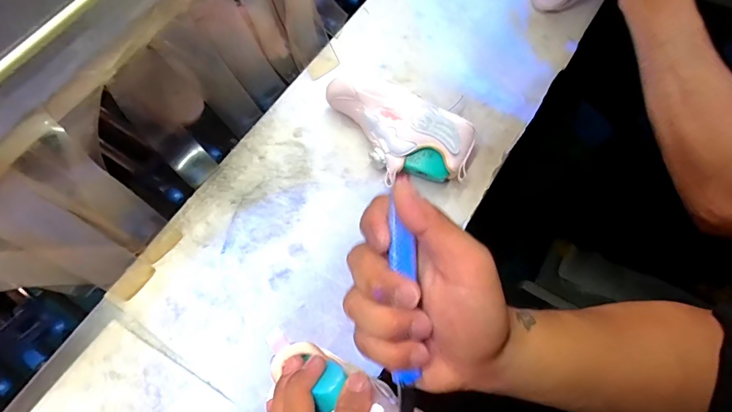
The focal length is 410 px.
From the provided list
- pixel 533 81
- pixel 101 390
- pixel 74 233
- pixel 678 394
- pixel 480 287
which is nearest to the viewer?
pixel 480 287

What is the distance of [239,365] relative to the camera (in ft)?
1.375

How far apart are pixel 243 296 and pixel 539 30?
0.521m

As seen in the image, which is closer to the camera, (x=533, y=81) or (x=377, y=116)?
(x=377, y=116)

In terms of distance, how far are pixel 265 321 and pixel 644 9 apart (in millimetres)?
499

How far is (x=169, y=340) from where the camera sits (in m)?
0.425

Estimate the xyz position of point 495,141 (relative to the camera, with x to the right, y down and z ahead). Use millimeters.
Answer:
(163, -81, 510)

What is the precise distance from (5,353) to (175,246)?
0.225m

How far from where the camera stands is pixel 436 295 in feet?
0.762

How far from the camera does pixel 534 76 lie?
21.26 inches

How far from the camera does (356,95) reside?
1.528ft

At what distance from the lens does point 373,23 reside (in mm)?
581

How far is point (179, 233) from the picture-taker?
471 millimetres

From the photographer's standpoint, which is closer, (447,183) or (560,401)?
(560,401)

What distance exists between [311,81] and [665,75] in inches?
15.52

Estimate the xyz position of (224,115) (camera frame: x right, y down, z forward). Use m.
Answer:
(-0.177, -0.113, 0.507)

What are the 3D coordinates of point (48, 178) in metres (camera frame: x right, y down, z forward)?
(-0.269, -0.023, 0.343)

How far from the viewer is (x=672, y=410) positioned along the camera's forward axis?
0.281m

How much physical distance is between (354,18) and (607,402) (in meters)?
0.539

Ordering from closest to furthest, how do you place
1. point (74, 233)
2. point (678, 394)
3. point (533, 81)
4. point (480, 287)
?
point (480, 287)
point (678, 394)
point (74, 233)
point (533, 81)

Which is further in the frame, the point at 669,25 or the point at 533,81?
the point at 533,81

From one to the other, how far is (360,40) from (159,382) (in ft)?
1.593

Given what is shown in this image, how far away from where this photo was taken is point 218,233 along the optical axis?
470 millimetres
